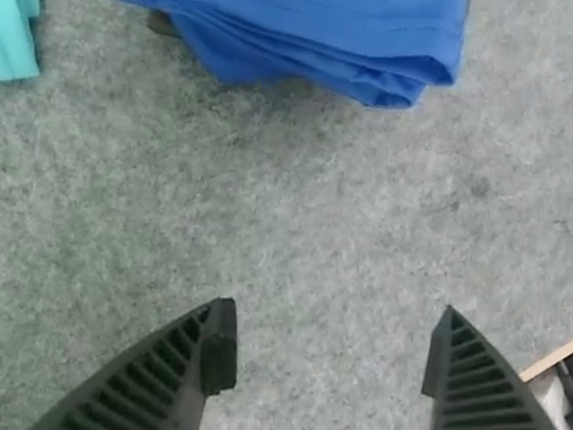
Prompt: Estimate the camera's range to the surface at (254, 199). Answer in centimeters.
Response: 28.3 centimeters

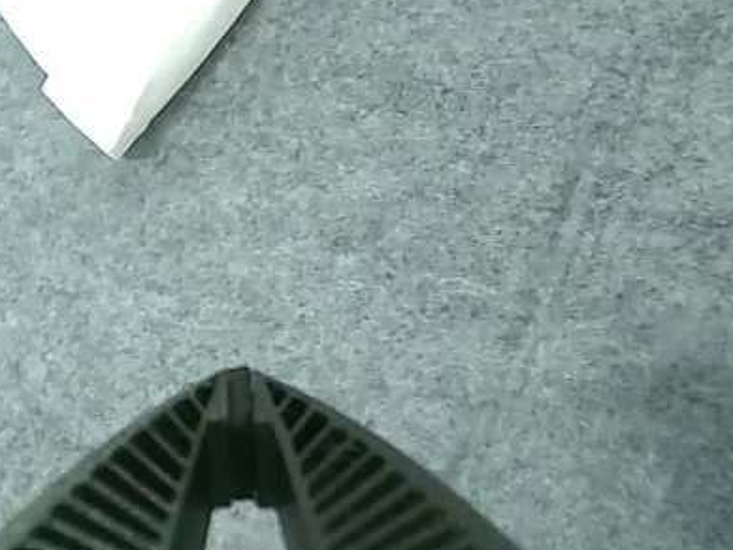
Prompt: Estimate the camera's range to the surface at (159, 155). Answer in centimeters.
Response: 31.6 centimeters

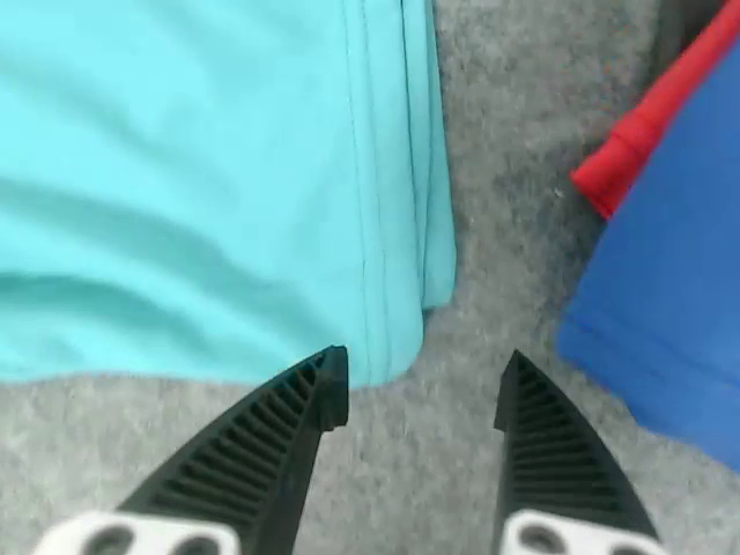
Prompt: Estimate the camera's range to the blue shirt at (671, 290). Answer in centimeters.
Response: 13.4 centimeters

